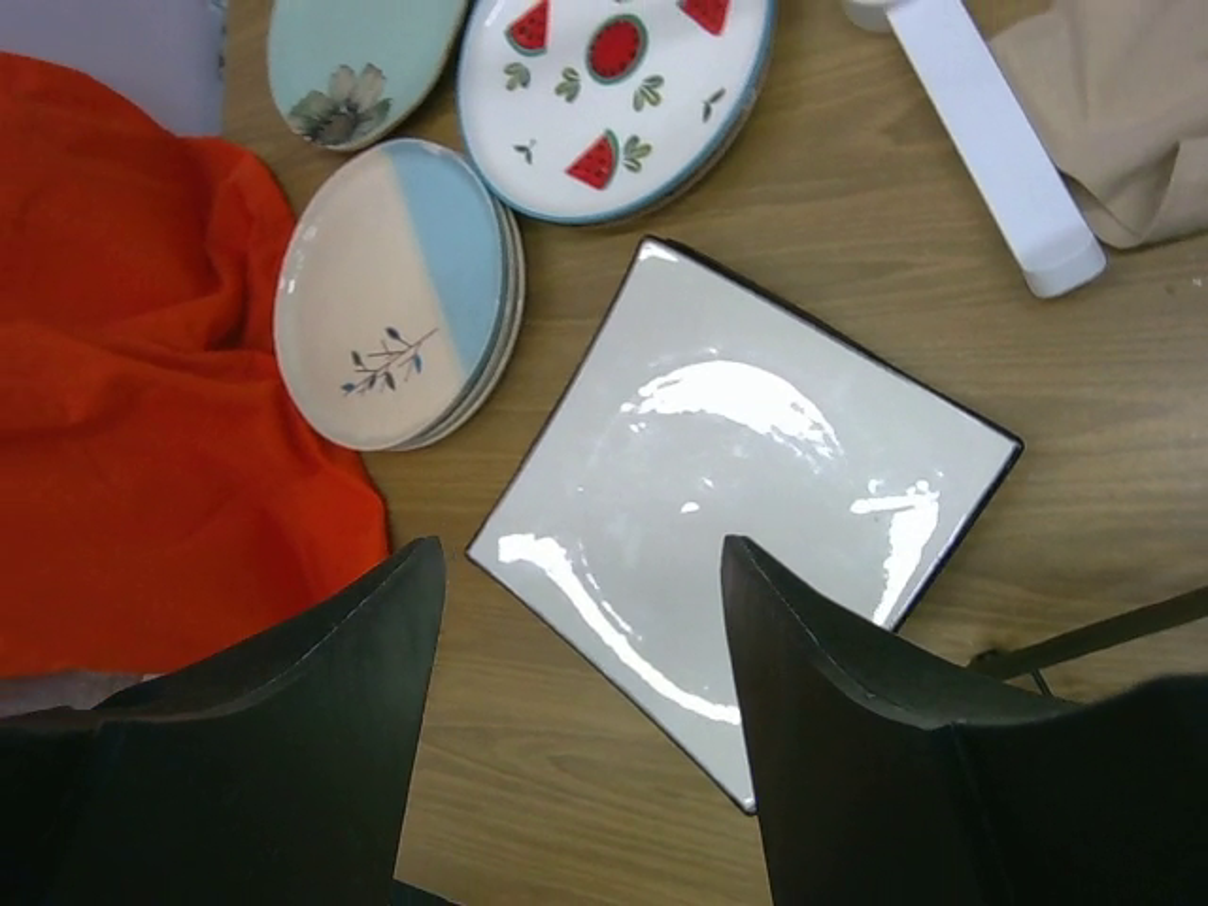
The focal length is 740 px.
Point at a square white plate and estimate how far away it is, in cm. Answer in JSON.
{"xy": [720, 416], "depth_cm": 38.3}
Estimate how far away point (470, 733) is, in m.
0.484
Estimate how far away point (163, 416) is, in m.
0.458
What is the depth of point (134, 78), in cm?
61.8
